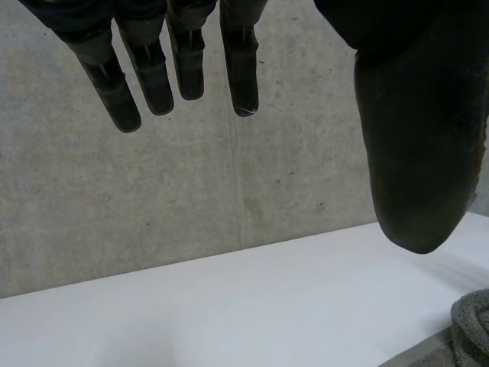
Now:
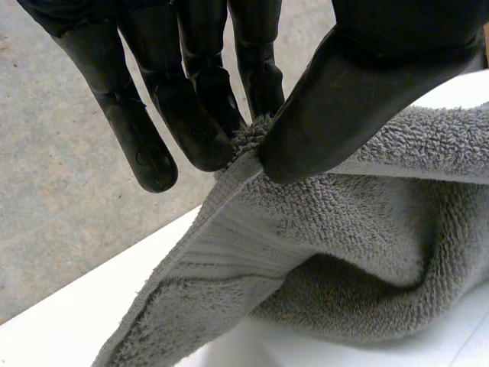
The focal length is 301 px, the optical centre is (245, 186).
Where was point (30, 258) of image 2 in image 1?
[57, 250]
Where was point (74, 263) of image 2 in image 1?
[89, 266]
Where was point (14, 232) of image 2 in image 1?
[53, 224]
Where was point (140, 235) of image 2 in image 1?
[153, 263]
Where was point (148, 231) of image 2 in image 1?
[160, 261]
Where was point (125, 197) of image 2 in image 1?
[152, 226]
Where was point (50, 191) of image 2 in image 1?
[94, 201]
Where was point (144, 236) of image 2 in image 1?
[155, 265]
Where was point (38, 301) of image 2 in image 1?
[49, 288]
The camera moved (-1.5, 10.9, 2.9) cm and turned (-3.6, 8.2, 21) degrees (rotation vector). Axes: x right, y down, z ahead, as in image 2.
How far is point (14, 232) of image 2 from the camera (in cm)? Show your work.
Same point in image 1: (53, 224)
Lens distortion: small
Without the rotation = (53, 224) rotated by (3.6, -8.2, -21) degrees = (17, 289)
Shift in y = 289 - 232 = 57 px
Pixels from centre = 289 - 186 = 103 px
Depth = (focal length × move down - pixels from centre × move ahead) / shift = (301 × 10.9 - 103 × 2.9) / 57 = (3280.9 - 298.7) / 57 = 2982.2 / 57 = 52.3 cm
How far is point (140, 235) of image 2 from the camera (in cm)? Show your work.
Same point in image 1: (153, 263)
Lens distortion: small
Without the rotation = (153, 263) rotated by (3.6, -8.2, -21) degrees = (139, 283)
Shift in y = 283 - 235 = 48 px
Pixels from centre = 283 - 186 = 97 px
Depth = (focal length × move down - pixels from centre × move ahead) / shift = (301 × 10.9 - 97 × 2.9) / 48 = (3280.9 - 281.3) / 48 = 2999.6 / 48 = 62.5 cm
